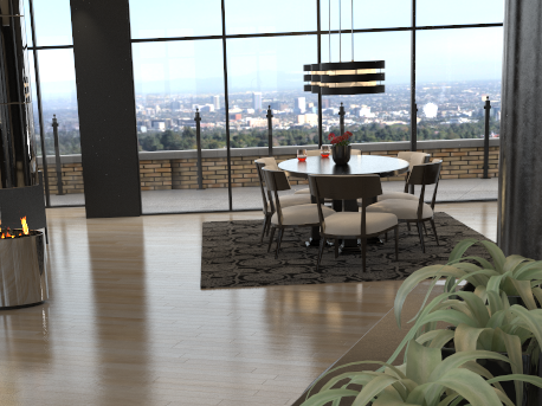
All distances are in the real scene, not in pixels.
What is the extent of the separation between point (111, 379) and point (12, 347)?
109cm

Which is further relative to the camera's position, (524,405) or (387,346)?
(387,346)

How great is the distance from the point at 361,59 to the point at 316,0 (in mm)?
851

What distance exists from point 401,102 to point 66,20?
4376mm

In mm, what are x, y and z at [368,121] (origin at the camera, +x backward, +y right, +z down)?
(-12788, 1153, -946)

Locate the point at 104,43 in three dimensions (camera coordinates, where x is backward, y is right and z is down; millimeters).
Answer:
(-12446, -1932, -1825)

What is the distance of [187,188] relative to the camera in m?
12.8

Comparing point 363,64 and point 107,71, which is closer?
point 363,64

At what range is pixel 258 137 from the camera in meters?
12.8

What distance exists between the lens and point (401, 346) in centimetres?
172

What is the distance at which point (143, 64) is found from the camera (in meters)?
12.6

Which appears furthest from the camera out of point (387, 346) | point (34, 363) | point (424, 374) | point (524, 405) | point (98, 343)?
point (98, 343)

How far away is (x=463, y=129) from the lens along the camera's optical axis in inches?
506

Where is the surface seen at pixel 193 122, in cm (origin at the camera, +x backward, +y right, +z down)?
(-1270, -93, -94)

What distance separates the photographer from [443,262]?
893cm

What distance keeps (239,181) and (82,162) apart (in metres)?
1.90

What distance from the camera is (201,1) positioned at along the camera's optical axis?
41.2 ft

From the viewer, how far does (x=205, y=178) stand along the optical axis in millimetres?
12792

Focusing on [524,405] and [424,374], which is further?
[524,405]

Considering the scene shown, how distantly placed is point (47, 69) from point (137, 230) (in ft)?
10.7

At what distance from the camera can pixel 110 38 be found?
12.4 m

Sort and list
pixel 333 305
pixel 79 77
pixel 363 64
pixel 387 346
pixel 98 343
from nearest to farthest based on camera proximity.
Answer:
pixel 387 346 → pixel 98 343 → pixel 333 305 → pixel 363 64 → pixel 79 77

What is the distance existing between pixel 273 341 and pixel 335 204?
13.1 feet
